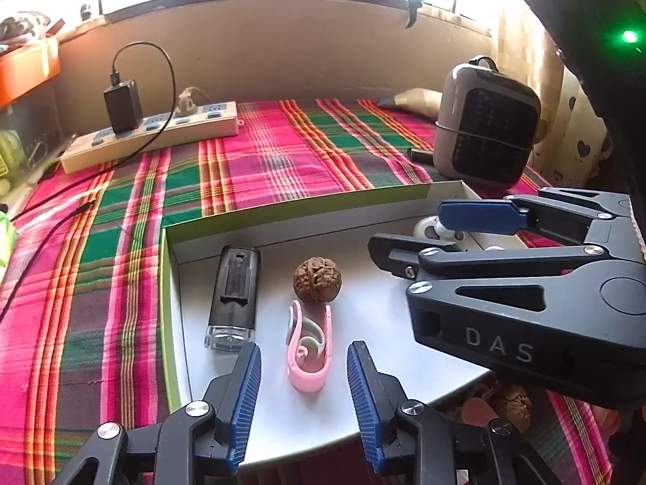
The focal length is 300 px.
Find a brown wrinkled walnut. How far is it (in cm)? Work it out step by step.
Position in the image: (317, 279)
Opposite edges: (293, 280), (341, 280)
Size in the image = 341 - 293 = 48 px
Physical size ≈ 2.7 cm
Distance = focal length · physical size / size in the image = 300 · 2.7 / 48 = 16.9 cm
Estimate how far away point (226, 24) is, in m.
0.377
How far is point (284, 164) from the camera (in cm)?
29.0
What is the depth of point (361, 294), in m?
0.189
